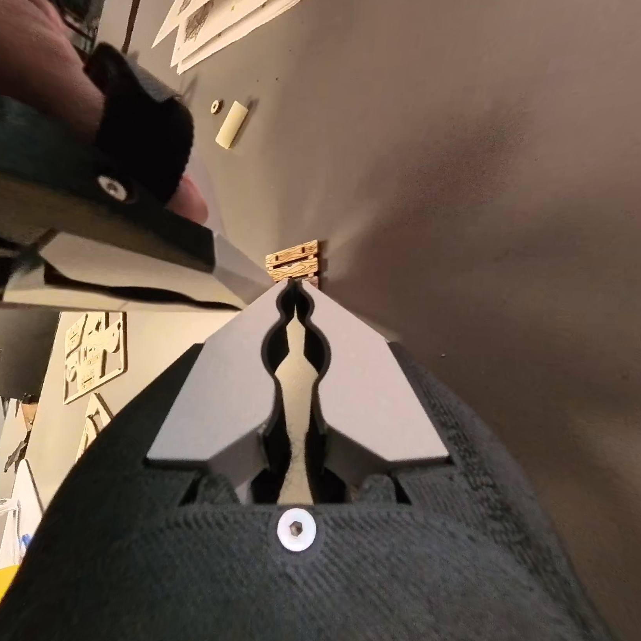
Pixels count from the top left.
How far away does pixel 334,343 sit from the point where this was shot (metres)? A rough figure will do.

0.10

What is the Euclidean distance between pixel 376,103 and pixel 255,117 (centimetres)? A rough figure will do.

9

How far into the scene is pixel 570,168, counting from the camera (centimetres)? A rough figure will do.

10

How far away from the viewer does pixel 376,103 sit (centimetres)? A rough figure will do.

14

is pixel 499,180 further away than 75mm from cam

Yes.

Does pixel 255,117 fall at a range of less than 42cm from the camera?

Yes.

